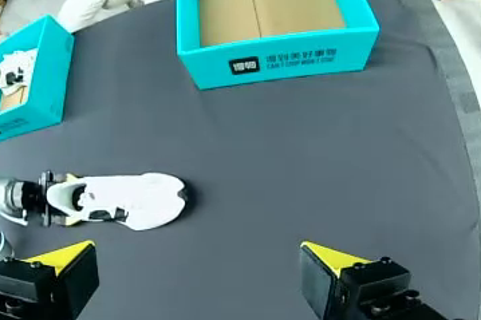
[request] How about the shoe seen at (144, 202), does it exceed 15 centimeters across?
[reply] No.
